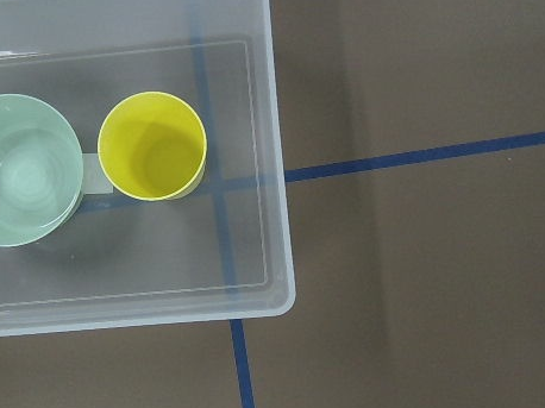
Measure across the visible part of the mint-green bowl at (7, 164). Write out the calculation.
True span: about 12.1 cm
Opposite edges: (7, 94), (7, 245)
Span in the image = 245 - 94 = 151 px
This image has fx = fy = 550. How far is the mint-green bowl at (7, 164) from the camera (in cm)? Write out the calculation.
Depth = focal length * true span / span in the image = 550 * 12.1 / 151 = 44.1 cm
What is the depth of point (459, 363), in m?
0.447
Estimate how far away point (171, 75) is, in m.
0.474
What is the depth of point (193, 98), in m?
0.472
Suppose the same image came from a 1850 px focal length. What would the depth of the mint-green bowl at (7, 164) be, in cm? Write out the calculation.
Depth = focal length * true span / span in the image = 1850 * 12.1 / 151 = 148.2 cm
